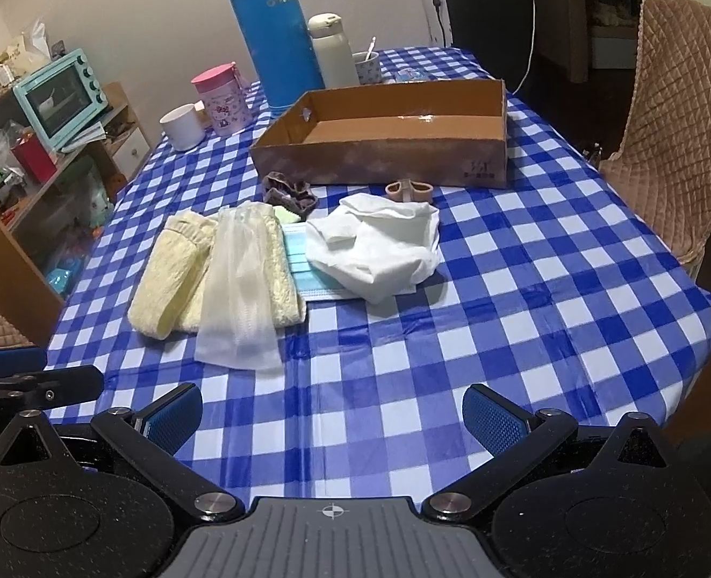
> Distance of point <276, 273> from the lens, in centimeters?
37 cm
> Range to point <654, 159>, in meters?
0.82 m
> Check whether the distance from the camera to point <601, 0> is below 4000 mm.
Yes
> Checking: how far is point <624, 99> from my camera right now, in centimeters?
207 cm
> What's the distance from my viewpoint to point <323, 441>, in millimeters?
289 mm
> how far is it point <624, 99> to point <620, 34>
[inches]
33 in
